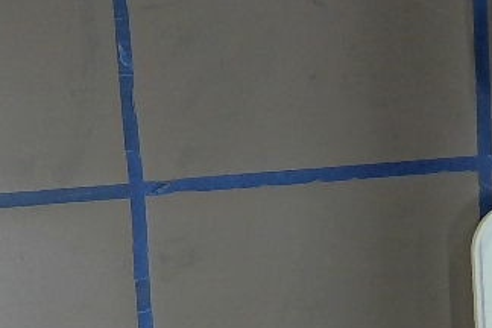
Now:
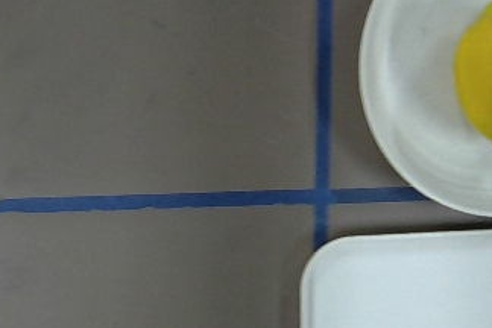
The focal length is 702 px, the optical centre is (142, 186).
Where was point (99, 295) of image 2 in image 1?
[271, 269]
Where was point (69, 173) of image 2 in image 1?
[238, 151]
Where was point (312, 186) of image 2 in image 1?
[475, 152]
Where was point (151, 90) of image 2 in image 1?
[314, 67]
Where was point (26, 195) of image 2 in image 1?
[198, 174]
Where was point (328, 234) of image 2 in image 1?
out of view
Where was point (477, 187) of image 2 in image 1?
out of view
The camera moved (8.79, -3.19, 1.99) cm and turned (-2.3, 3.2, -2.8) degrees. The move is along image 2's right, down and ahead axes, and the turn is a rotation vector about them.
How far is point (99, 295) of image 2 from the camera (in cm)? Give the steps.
In image 1: (271, 269)
Lens distortion: small
Corrected for the turn = (271, 269) rotated by (2.3, -3.2, 2.8) degrees = (227, 245)
Parallax in x = 227 − 99 = 128 px
Pixels from centre = 227 − 142 = 85 px
Depth = (focal length × move right − pixels from centre × move ahead) / parallax = (702 × 8.79 − 85 × 1.99) / 128 = (6170.58 − 169.15) / 128 = 6001.43 / 128 = 46.9 cm
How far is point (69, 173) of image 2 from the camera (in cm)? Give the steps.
In image 1: (238, 151)
Lens distortion: small
Corrected for the turn = (238, 151) rotated by (2.3, -3.2, 2.8) degrees = (201, 127)
Parallax in x = 201 − 69 = 132 px
Pixels from centre = 201 − 142 = 59 px
Depth = (focal length × move right − pixels from centre × move ahead) / parallax = (702 × 8.79 − 59 × 1.99) / 132 = (6170.58 − 117.41) / 132 = 6053.17 / 132 = 45.9 cm
